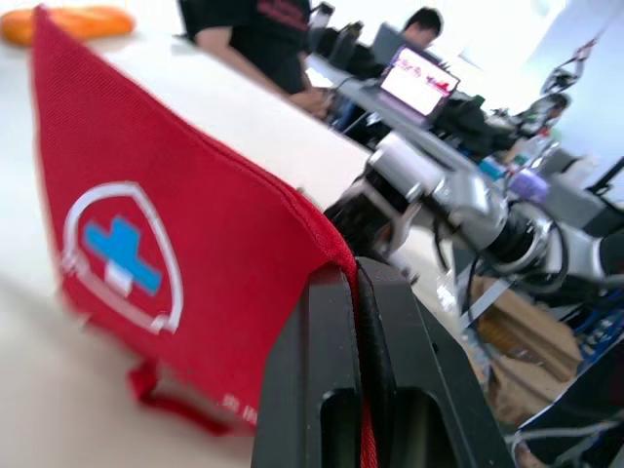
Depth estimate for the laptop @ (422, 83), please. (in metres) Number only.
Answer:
1.540
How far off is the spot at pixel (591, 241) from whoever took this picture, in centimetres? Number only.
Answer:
40.4
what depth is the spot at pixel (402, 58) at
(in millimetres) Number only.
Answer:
1536
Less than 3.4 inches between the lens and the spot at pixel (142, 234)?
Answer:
No.
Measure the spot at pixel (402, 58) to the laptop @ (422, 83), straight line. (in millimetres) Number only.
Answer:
128
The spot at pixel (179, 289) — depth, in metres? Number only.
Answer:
0.153
